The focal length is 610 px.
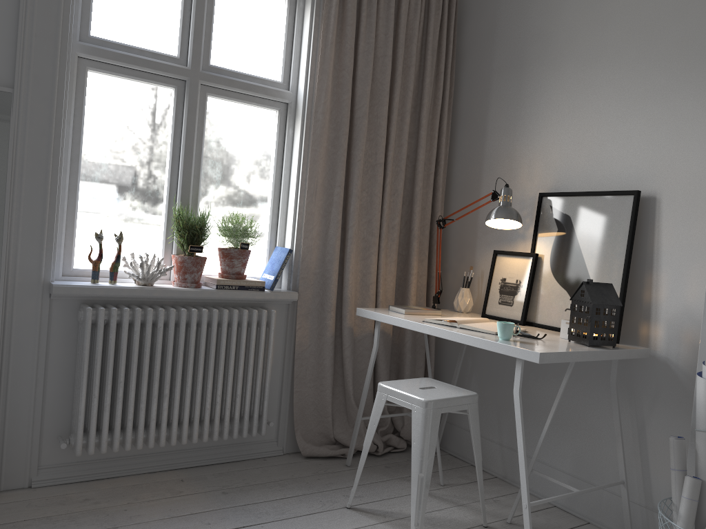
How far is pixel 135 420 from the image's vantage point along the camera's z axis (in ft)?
8.59

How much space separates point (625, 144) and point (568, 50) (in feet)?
1.86

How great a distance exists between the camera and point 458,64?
11.2ft

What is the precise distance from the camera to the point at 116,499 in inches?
94.2

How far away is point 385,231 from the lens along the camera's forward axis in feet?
10.3

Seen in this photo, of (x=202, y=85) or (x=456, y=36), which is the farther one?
(x=456, y=36)

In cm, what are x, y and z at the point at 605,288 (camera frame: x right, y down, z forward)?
(95, 10, 230)

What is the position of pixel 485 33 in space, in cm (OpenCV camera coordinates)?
(70, -122, 326)

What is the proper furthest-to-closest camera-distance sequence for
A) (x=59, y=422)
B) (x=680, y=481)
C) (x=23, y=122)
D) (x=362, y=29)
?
(x=362, y=29) > (x=59, y=422) > (x=23, y=122) > (x=680, y=481)

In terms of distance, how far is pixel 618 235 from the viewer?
248 cm

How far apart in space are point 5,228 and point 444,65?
7.44 ft

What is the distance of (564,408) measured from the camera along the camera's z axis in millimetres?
2715

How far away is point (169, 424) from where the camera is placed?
2665 mm

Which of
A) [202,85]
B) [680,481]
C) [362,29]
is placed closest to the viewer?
[680,481]

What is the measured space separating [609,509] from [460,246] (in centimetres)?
145

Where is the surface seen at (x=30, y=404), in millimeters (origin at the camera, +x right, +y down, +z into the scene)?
(-1273, 563, 2415)

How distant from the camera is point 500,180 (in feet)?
10.2

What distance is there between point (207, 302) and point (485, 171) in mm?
1562

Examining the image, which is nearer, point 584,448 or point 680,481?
point 680,481

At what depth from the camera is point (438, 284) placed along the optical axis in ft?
10.4

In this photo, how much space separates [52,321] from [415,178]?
6.09ft

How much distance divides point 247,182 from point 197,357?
878 mm

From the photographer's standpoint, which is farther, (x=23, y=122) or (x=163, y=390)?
(x=163, y=390)
